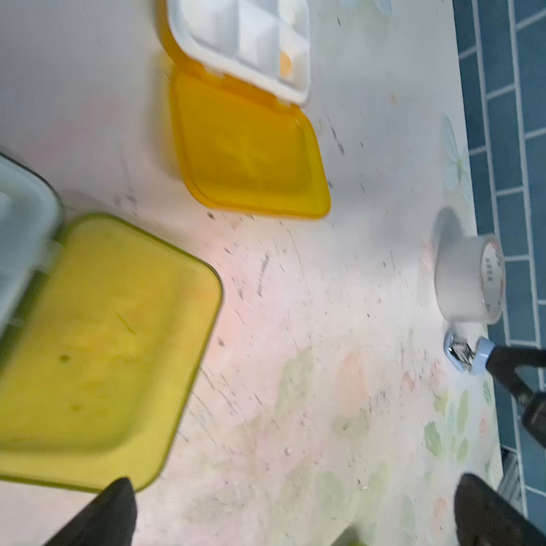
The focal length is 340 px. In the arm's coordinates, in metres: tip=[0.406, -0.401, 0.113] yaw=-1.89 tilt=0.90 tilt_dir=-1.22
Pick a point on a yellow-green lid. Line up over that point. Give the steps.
Yellow-green lid: at (77, 420)
Going straight down, the gripper lands at: (153, 407)
Error right in the picture ≈ -0.033 m
Error up in the picture ≈ 0.003 m
Picture right, in the arm's axes = (cos(yaw), sin(yaw)) = (cos(-1.89), sin(-1.89)) = (-0.314, -0.949)
Picture up, in the arm's axes = (-sin(yaw), cos(yaw)) = (0.949, -0.314)
Move = error right × picture right + error up × picture up = -0.033 × (-0.314, -0.949) + 0.003 × (0.949, -0.314) = (0.013, 0.030) m
Target = tip + move = (0.406, -0.401) + (0.013, 0.030) = (0.419, -0.371) m
Length of the move = √(0.013² + 0.030²) = 0.033 m
Lined up before moving (within 0.02 m)? 0.033 ≥ 0.02, so no
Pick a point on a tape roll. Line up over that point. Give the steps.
Tape roll: at (470, 270)
Going straight down, the gripper lands at: (153, 407)
Error right in the picture ≈ 0.304 m
Error up in the picture ≈ 0.076 m
Picture right, in the arm's axes = (cos(yaw), sin(yaw)) = (cos(-1.89), sin(-1.89)) = (-0.314, -0.949)
Picture up, in the arm's axes = (-sin(yaw), cos(yaw)) = (0.949, -0.314)
Move = error right × picture right + error up × picture up = 0.304 × (-0.314, -0.949) + 0.076 × (0.949, -0.314) = (-0.023, -0.312) m
Target = tip + move = (0.406, -0.401) + (-0.023, -0.312) = (0.383, -0.713) m
Length of the move = √((-0.023)² + (-0.312)²) = 0.313 m
Lined up before moving (within 0.02 m)? 0.313 ≥ 0.02, so no
